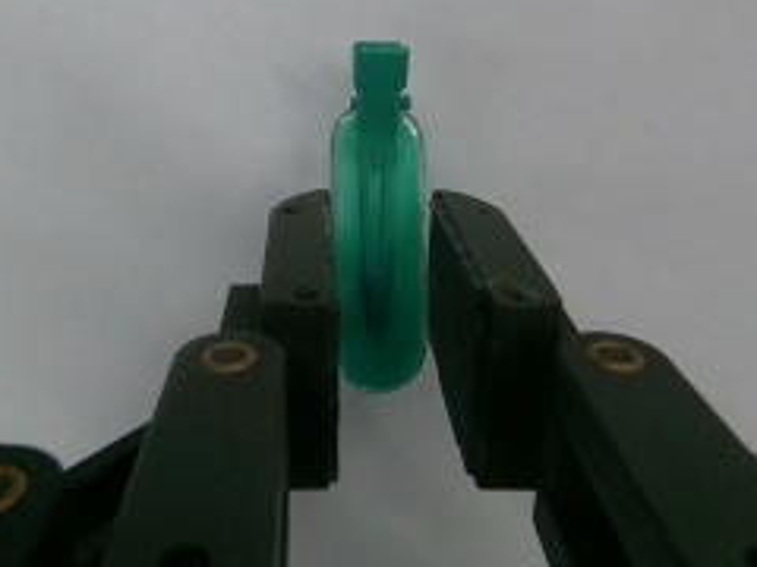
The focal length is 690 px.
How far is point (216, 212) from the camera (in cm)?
12.5
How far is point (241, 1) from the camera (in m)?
0.125
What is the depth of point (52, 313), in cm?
12.6
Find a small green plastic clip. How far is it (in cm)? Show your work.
Pixel: (376, 137)
Edges: (378, 45), (378, 389)
Span in the image = 389 − 45 = 344 px
Physical span ≈ 4.7 cm
Depth = focal length × physical span / span in the image = 690 × 4.7 / 344 = 9.4 cm
